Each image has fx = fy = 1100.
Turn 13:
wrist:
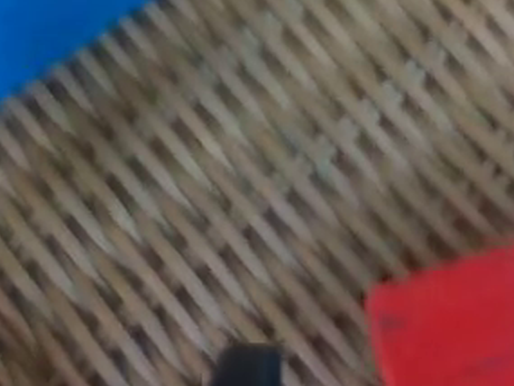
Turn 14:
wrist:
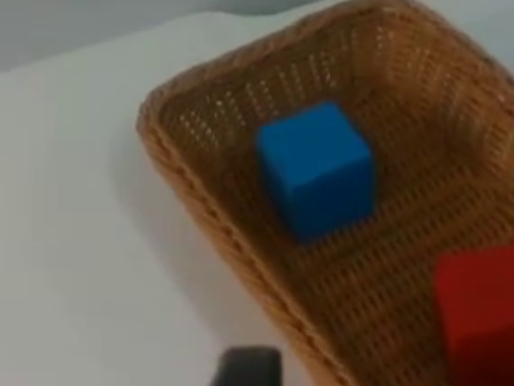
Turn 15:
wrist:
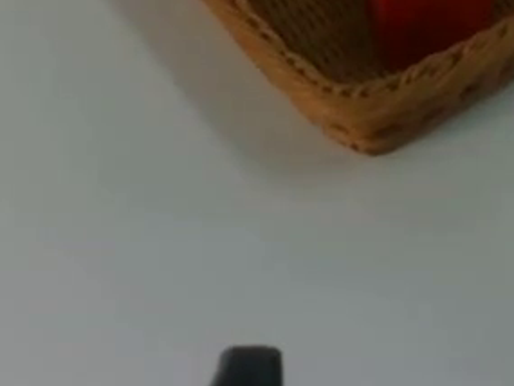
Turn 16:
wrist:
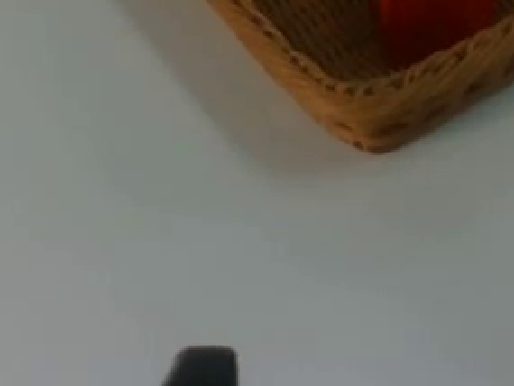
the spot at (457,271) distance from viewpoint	46 centimeters
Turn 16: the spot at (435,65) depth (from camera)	44 centimeters
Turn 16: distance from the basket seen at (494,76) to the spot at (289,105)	10 centimeters
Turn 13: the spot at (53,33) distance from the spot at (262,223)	5 centimeters
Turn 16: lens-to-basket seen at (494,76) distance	49 centimeters
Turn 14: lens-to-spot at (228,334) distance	60 centimeters
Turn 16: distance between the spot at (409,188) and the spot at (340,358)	9 centimeters
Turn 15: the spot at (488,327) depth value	44 centimeters
